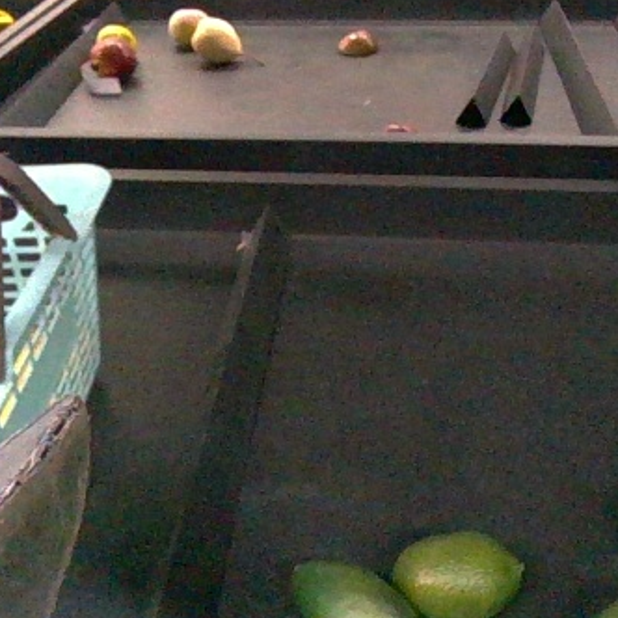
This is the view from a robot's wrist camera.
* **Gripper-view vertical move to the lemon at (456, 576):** Down.
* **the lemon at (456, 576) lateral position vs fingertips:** Right: 7.1 centimetres.
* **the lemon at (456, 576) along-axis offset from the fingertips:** 23.2 centimetres.
